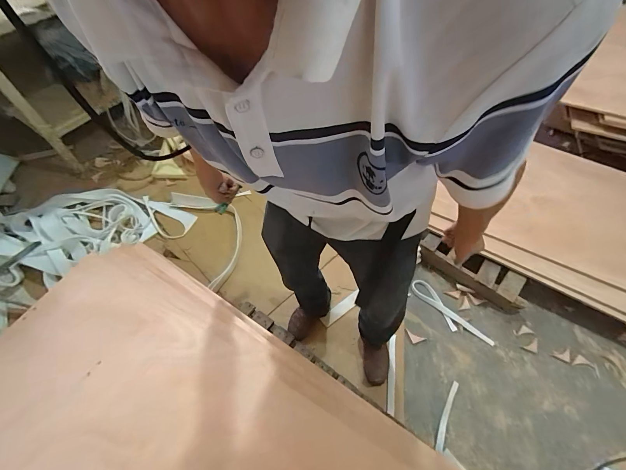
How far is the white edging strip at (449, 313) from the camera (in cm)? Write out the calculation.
Endpoints: (416, 279), (492, 346)
Physical size ~ 44.8 cm
Apparent size = sqrt((492 - 416)**2 + (346 - 279)**2) = 101 px
Focal length ~ 290 px
Depth = focal length * physical size / apparent size = 290 * 44.8 / 101 = 128.6 cm
